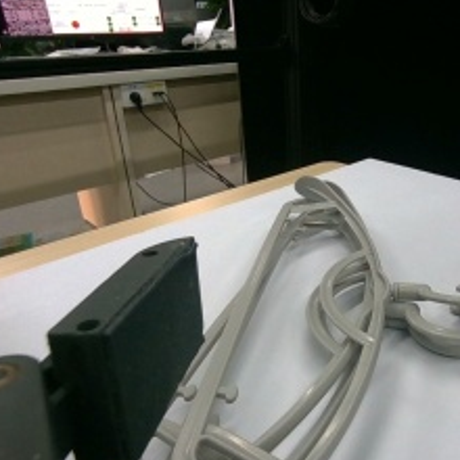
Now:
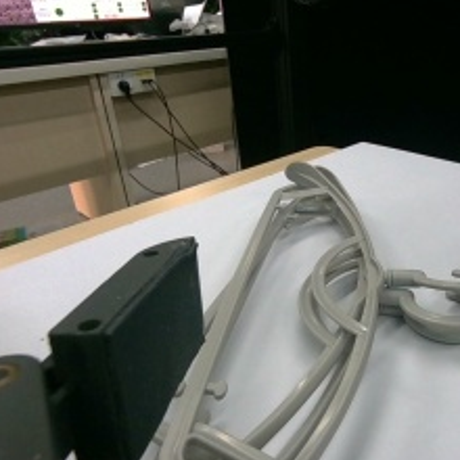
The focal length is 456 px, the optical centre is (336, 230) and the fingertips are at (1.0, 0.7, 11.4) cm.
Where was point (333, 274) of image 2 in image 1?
[340, 287]
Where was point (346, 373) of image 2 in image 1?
[352, 382]
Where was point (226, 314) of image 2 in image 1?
[237, 322]
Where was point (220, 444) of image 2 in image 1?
[231, 446]
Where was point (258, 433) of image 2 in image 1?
[267, 437]
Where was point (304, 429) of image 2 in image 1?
[311, 435]
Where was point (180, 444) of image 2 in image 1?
[193, 445]
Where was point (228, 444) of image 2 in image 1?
[239, 446]
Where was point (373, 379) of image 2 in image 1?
[378, 390]
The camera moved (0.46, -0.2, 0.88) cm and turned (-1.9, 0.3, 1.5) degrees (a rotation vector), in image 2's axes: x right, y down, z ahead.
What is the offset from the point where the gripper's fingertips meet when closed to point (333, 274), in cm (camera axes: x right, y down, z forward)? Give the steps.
In image 1: (340, 287)
Lens distortion: small
Corrected for the turn = (340, 287) rotated by (1.9, -0.3, -1.5) degrees = (339, 272)
Parallax in x = 339 - 333 = 6 px, too small to triangulate
Depth by eye ≈ 37.3 cm
Right of the camera = (x - centre x) × depth / focal length = (333 - 336) × 37.3 / 456 = -0.2 cm
Down from the camera = (y - centre y) × depth / focal length = (274 - 230) × 37.3 / 456 = 3.6 cm
From the fingertips = (right, down, depth) - fingertips = (-0.2, 3.6, 37.3) - (1.0, 0.7, 11.4) = (-1.2, 2.9, 25.9) cm
If I closed now, would that point be between the fingertips? no
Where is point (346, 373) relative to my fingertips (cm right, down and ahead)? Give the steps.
In image 1: (352, 382)
Lens distortion: small
Corrected for the turn = (352, 382) rotated by (1.9, -0.3, -1.5) degrees = (353, 365)
Parallax in y = 365 - 373 = -8 px, too small to triangulate
Depth by eye ≈ 26.1 cm
Right of the camera = (x - centre x) × depth / focal length = (346 - 336) × 26.1 / 456 = 0.6 cm
Down from the camera = (y - centre y) × depth / focal length = (373 - 230) × 26.1 / 456 = 8.2 cm
From the fingertips = (right, down, depth) - fingertips = (0.6, 8.2, 26.1) - (1.0, 0.7, 11.4) = (-0.4, 7.5, 14.7) cm
If I closed now, would that point be between the fingertips? no
